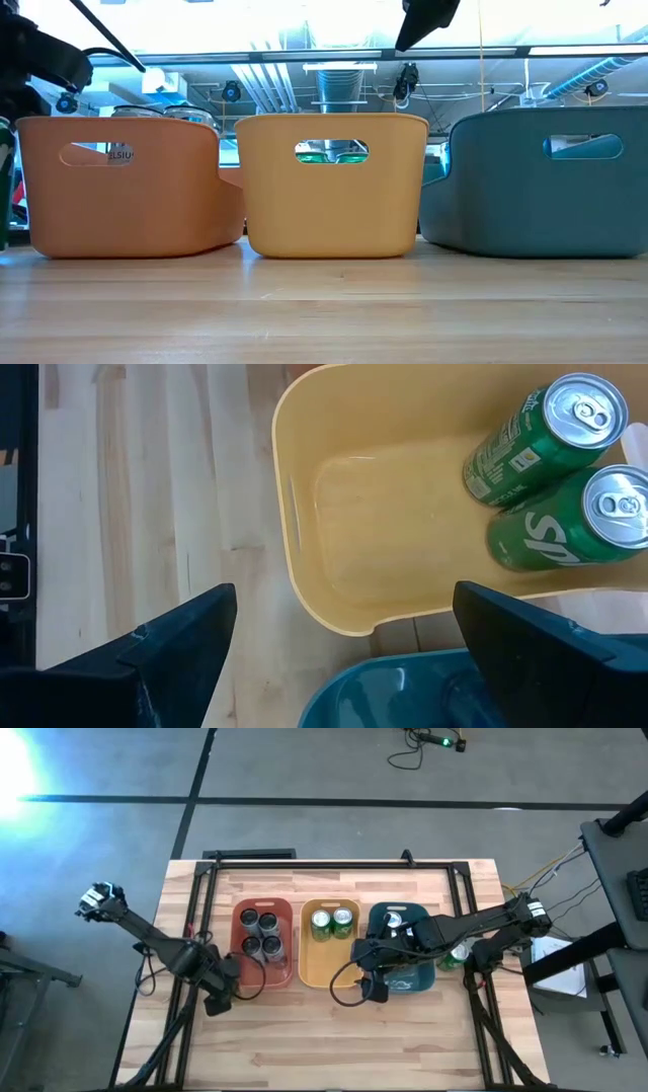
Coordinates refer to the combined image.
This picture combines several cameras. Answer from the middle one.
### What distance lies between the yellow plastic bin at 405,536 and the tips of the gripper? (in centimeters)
Around 22.5 centimeters

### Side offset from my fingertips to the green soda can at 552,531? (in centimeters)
Right: 14.7 centimeters

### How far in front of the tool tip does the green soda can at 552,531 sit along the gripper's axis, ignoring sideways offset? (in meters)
Around 0.116 meters

